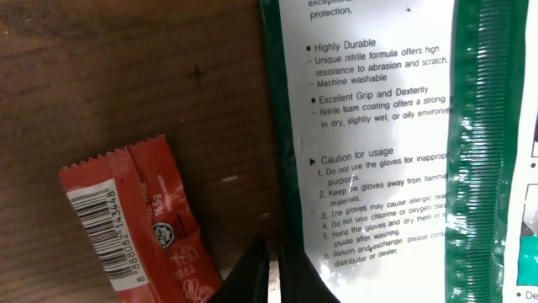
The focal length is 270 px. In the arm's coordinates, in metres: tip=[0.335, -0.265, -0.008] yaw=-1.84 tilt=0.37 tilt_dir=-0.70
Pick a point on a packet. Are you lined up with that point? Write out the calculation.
Packet: pixel (99, 181)
Going straight down, the gripper lands at: (269, 248)
Gap right in the image ≈ -0.052 m
Gap up in the image ≈ 0.026 m
Image right, in the arm's axes = (cos(yaw), sin(yaw)) = (cos(-1.84), sin(-1.84)) = (-0.266, -0.964)
Image up, in the arm's axes = (-sin(yaw), cos(yaw)) = (0.964, -0.266)
Move = gap right × image right + gap up × image up = -0.052 × (-0.266, -0.964) + 0.026 × (0.964, -0.266) = (0.039, 0.043) m
Goal = tip + move = (0.335, -0.265) + (0.039, 0.043) = (0.374, -0.222) m
Distance to move = √(0.039² + 0.043²) = 0.058 m
Lined up (within 0.02 m)? 0.058 ≥ 0.02, so no
